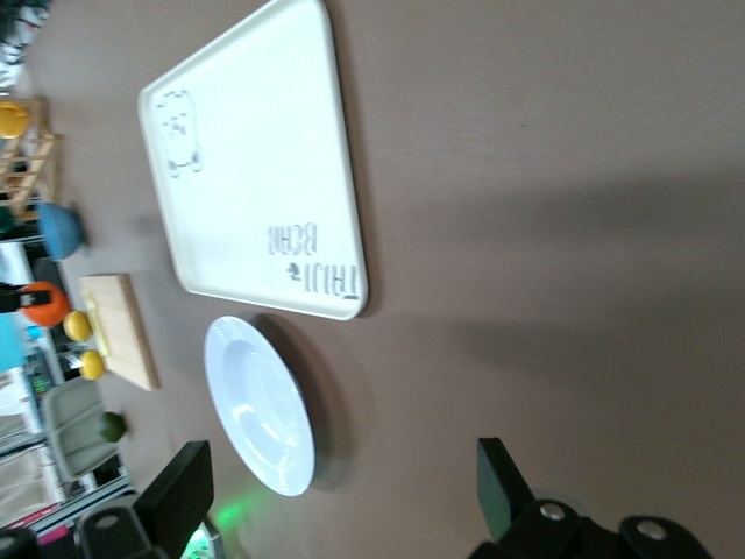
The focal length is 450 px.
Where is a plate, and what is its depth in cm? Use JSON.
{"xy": [257, 405], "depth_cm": 57.0}
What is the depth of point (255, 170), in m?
0.448
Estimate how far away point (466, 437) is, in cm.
34.3
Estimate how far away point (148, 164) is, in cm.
65.1
